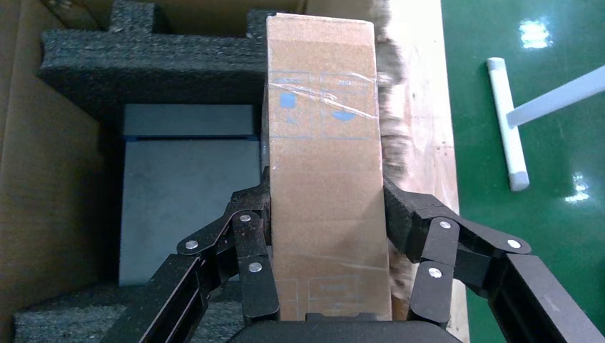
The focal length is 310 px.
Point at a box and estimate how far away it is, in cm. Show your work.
Location: (330, 257)
Edge pixels: (270, 169), (380, 163)
Size in pixels = sqrt((380 - 270)^2 + (169 - 163)^2) = 110 px
Real size: about 5.0 cm
Depth = focal length * real size / size in pixels = 310 * 5.0 / 110 = 14.1 cm
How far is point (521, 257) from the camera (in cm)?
9.4
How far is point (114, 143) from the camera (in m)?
0.449
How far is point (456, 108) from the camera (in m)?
1.219
